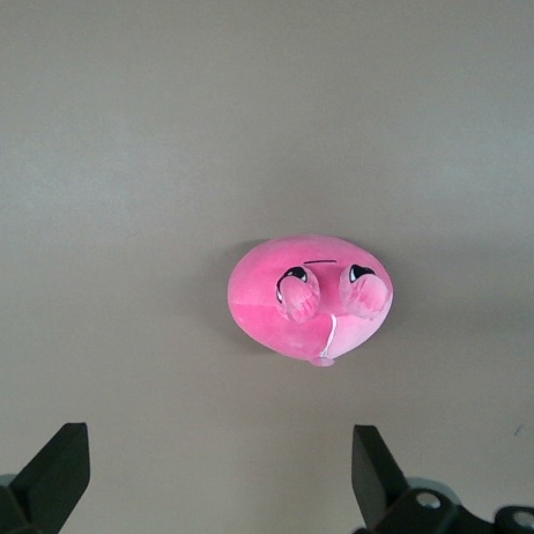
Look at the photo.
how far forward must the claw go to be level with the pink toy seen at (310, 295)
26.3 cm
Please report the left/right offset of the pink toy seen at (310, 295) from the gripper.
right: 6.8 cm
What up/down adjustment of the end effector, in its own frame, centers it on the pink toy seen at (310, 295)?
up: 2.7 cm
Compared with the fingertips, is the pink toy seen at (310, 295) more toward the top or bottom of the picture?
top
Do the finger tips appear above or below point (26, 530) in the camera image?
above
